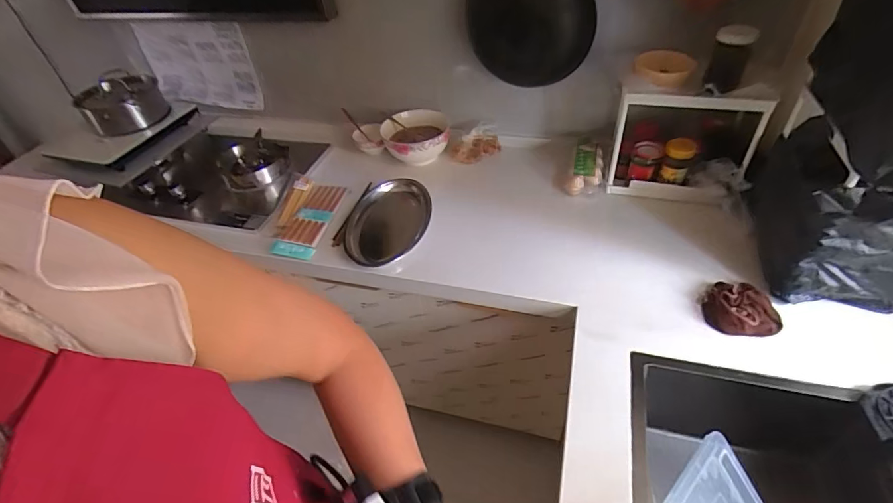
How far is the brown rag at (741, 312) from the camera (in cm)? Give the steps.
Edge pixels: (701, 312), (780, 315)
Real size ≈ 15.0 cm
Size in pixels = √((780 − 701)² + (315 − 312)²) = 79 px
Focal length ≈ 440 px
Depth = focal length × real size / size in pixels = 440 × 15.0 / 79 = 83.5 cm
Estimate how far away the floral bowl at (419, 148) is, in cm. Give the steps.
Edge pixels: (379, 132), (449, 132)
Real size ≈ 20.5 cm
Size in pixels = 449 − 379 = 70 px
Depth = focal length × real size / size in pixels = 440 × 20.5 / 70 = 128.9 cm
